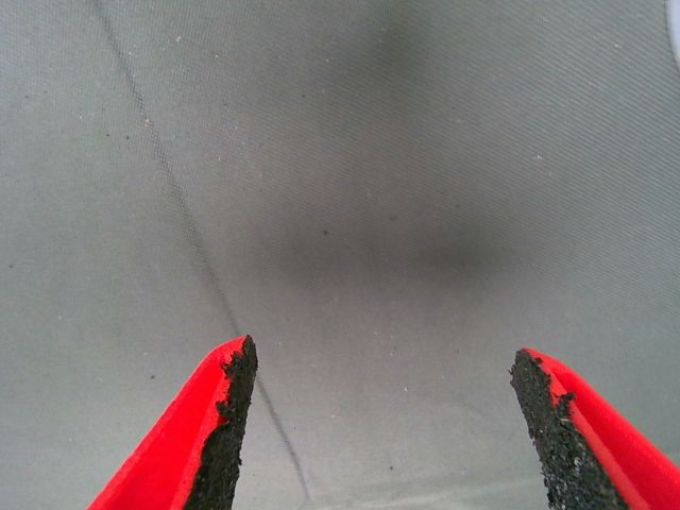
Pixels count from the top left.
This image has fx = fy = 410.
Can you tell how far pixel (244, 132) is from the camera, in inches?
approximately 5.2 inches
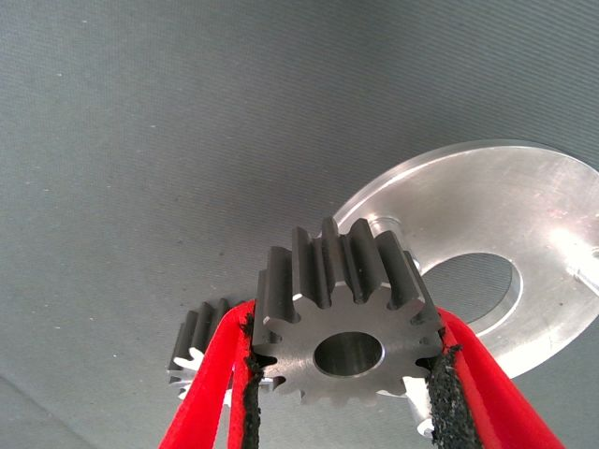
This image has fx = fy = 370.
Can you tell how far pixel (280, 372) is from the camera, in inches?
approximately 3.2 inches
